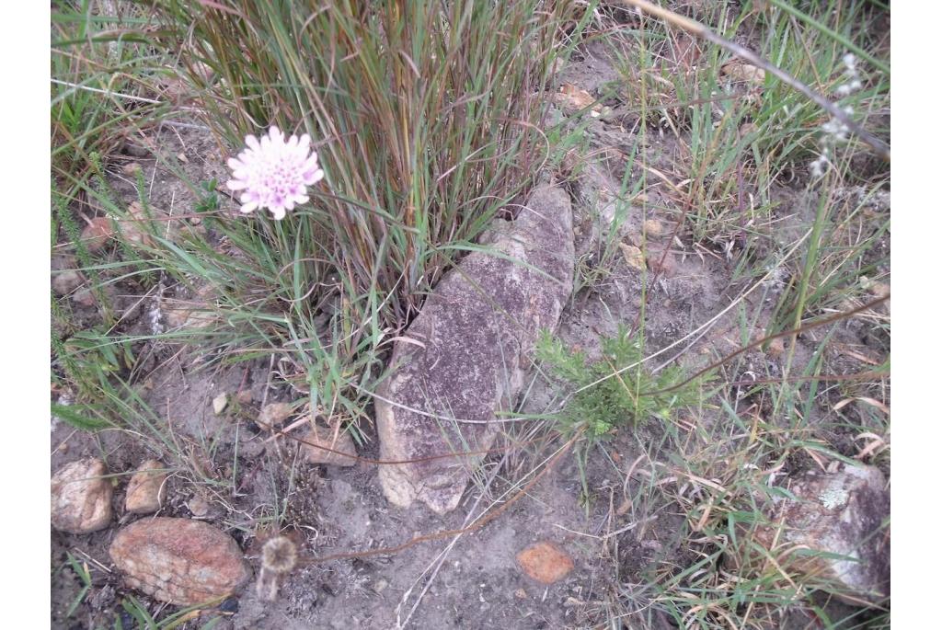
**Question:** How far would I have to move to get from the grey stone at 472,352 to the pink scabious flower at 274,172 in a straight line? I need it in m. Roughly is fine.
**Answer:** ~0.18 m

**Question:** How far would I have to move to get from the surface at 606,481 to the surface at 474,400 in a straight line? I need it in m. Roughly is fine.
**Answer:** ~0.10 m

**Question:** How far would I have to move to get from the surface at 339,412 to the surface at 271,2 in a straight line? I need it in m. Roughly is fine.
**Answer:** ~0.24 m

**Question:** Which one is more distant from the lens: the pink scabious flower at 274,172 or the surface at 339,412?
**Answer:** the surface at 339,412

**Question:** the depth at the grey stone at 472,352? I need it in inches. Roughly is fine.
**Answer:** ~20 in

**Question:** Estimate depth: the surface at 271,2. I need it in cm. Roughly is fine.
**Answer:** ~39 cm

